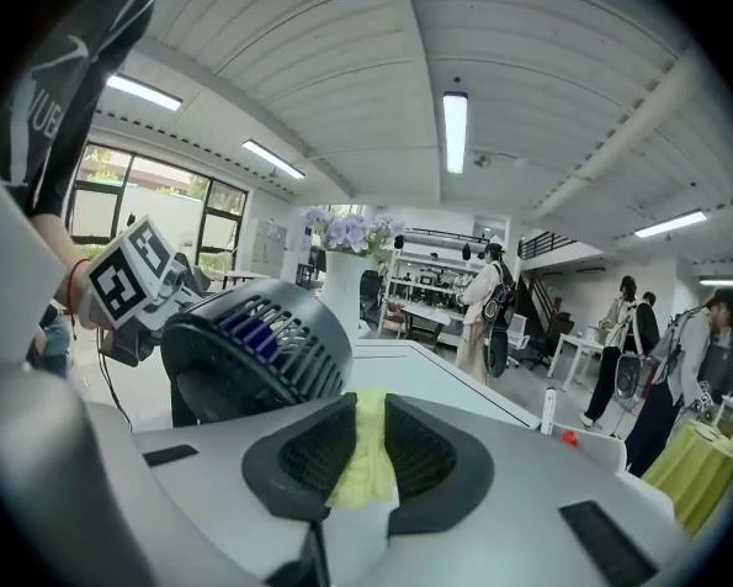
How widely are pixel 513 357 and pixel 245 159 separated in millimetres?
6274

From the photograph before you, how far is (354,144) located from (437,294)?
2.702 meters

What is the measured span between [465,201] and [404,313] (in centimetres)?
250.1

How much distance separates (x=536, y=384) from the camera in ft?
6.258

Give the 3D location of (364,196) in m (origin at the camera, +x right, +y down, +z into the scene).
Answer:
(-0.061, -2.143, 3.878)

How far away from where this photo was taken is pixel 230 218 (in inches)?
143.28

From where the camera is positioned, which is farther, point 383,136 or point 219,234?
point 219,234

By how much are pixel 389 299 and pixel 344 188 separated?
2.491 m

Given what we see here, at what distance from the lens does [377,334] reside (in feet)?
10.133

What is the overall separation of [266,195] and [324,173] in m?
1.942

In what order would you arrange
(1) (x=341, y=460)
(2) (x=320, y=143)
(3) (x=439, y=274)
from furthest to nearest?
(3) (x=439, y=274)
(2) (x=320, y=143)
(1) (x=341, y=460)

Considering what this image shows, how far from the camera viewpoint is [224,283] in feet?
8.309

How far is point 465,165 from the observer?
85.34 inches

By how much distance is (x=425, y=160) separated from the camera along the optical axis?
7.570ft

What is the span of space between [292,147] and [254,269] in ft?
8.807

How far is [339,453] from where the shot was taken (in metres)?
0.080

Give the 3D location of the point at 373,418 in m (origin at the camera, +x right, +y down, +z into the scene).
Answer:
(0.004, 0.076, 0.099)

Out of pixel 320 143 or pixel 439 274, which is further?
pixel 439 274

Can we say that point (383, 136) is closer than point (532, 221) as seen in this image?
Yes

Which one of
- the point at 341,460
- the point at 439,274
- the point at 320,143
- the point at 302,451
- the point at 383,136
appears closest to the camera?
the point at 302,451

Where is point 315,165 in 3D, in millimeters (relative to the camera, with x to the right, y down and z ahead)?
(-867, -2188, 2809)

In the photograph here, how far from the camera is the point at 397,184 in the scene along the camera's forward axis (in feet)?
10.481

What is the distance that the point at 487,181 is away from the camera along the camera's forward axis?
2.348 m
